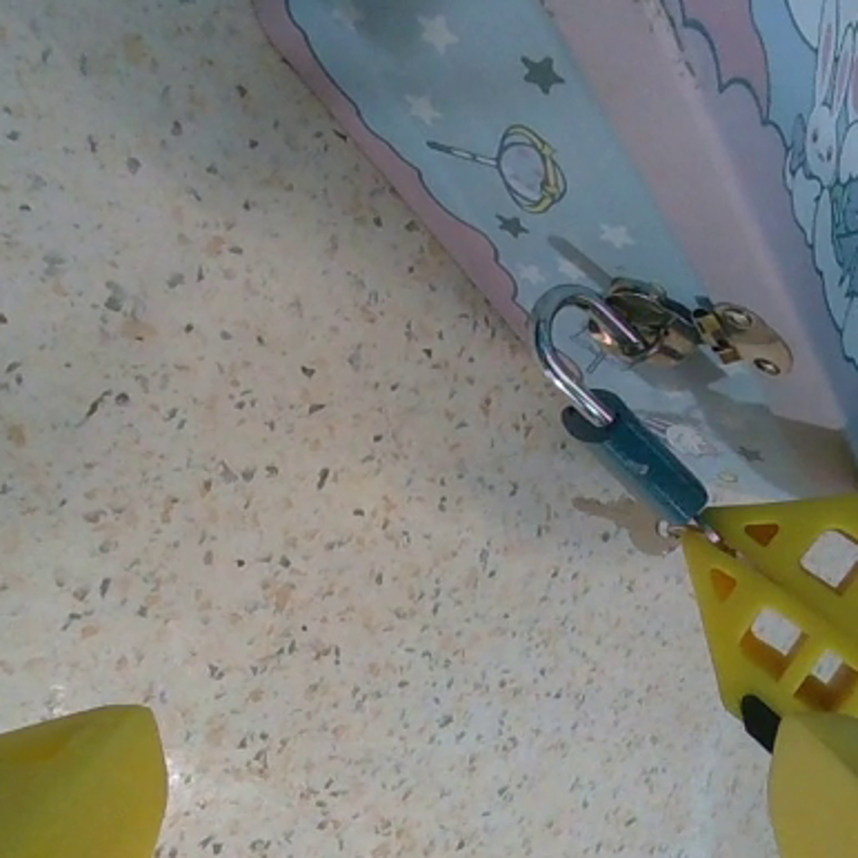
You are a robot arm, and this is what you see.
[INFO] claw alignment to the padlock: 0.023 m to the right, then 0.005 m up
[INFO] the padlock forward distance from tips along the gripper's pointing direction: 0.072 m
